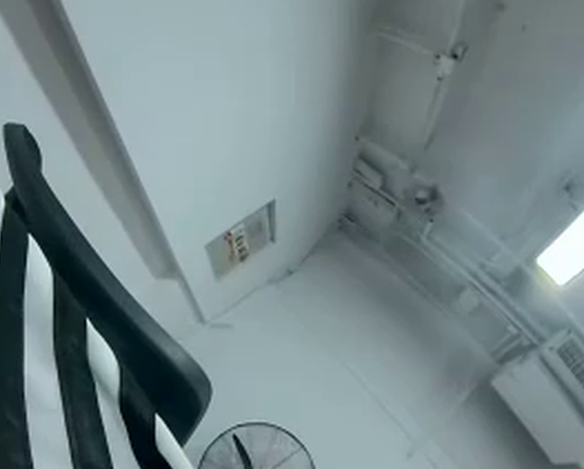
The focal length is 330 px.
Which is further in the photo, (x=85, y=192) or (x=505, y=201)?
(x=505, y=201)

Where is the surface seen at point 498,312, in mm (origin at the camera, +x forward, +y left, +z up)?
(2472, -1625, -502)

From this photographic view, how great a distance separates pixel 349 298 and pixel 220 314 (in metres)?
1.144

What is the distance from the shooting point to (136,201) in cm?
171.2

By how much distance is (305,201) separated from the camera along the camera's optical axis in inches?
104.15

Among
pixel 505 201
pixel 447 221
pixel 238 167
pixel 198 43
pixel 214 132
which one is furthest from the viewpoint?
pixel 447 221

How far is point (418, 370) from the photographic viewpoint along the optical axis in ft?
8.642

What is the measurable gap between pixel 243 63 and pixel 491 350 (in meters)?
2.812

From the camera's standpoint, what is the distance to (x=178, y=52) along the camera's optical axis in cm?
130.0

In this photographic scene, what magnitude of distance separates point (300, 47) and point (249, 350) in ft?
6.926

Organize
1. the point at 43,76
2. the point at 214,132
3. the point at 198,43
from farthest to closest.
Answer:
the point at 214,132 > the point at 198,43 > the point at 43,76

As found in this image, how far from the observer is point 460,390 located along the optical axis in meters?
2.551

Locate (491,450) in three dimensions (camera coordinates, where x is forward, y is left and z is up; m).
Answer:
(2.256, -1.747, -1.607)

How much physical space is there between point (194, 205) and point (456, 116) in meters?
1.742

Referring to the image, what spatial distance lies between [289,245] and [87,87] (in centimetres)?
195.0

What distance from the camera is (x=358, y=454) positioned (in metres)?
2.185

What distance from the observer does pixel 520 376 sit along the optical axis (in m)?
2.144

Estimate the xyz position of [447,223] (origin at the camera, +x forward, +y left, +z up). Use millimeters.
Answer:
(2603, -1174, 126)

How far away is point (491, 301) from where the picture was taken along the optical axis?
2456mm

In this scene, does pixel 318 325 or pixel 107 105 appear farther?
pixel 318 325

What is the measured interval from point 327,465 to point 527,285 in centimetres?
197.1

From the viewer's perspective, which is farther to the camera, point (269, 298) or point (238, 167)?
point (269, 298)

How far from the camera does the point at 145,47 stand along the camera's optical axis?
3.902 ft
